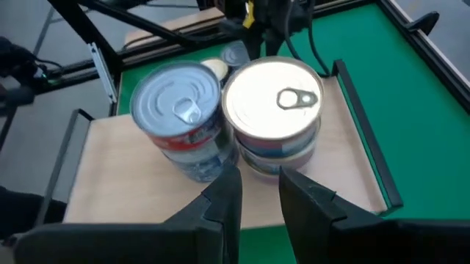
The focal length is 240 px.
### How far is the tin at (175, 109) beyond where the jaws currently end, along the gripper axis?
11.2 cm

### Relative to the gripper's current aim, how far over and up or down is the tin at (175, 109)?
left 6.8 cm, then up 0.1 cm

